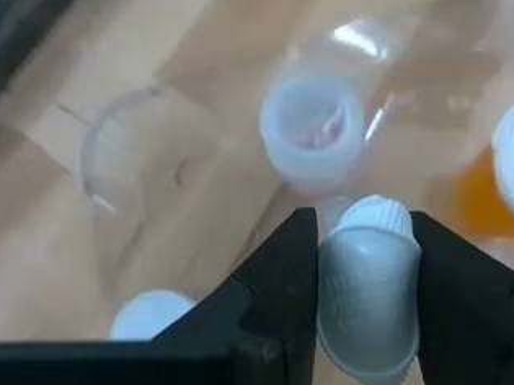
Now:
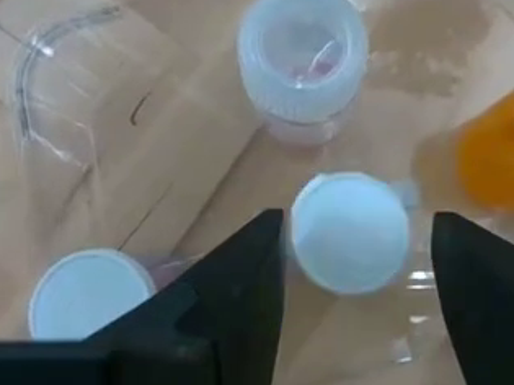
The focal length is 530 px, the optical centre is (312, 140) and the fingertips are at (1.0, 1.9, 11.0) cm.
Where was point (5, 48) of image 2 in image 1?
[70, 127]
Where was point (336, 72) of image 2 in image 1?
[342, 138]
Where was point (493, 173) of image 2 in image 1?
[487, 207]
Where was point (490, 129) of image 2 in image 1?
[480, 171]
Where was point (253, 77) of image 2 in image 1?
[273, 146]
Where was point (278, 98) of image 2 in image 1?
[293, 163]
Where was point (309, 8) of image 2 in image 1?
[315, 90]
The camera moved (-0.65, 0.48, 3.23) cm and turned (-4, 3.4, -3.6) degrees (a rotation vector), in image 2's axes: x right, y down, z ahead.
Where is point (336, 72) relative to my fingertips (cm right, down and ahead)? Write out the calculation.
Match in image 1: (342, 138)
Lens distortion: small
Without the rotation = (342, 138) rotated by (4, -3.4, 3.6) degrees = (312, 102)
Shift in y = 102 − 72 = 30 px
Pixels from centre = 102 − 140 = -38 px
Depth = (focal length × move down − pixels from centre × move ahead) / shift = (530 × 0.48 − (-38) × 3.23) / 30 = (254.4 − (-122.74)) / 30 = 377.14 / 30 = 12.6 cm
Right of the camera = (x − centre x) × depth / focal length = (336 − 312) × 12.6 / 530 = 0.6 cm
Down from the camera = (y − centre y) × depth / focal length = (72 − 140) × 12.6 / 530 = -1.6 cm
Offset = (right, down, depth) − fingertips = (0.6, -1.6, 12.6) − (1.0, 1.9, 11.0) = (-0.4, -3.5, 1.6) cm
If I closed now, would that point be between the fingertips? no
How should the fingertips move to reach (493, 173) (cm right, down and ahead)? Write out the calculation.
Match in image 1: (487, 207)
Lens distortion: small
Without the rotation = (487, 207) rotated by (4, -3.4, 3.6) degrees = (448, 178)
Shift in x = 448 − 493 = -45 px
Pixels from centre = 448 − 312 = 136 px
Depth = (focal length × move right − pixels from centre × move ahead) / shift = (530 × (-0.65) − 136 × 3.23) / (-45) = (-344.5 − 439.28) / (-45) = -783.78 / (-45) = 17.4 cm
Right of the camera = (x − centre x) × depth / focal length = (493 − 312) × 17.4 / 530 = 5.9 cm
Down from the camera = (y − centre y) × depth / focal length = (173 − 140) × 17.4 / 530 = 1.1 cm
Offset = (right, down, depth) − fingertips = (5.9, 1.1, 17.4) − (1.0, 1.9, 11.0) = (4.9, -0.8, 6.4) cm
If I closed now, would that point be between the fingertips? no
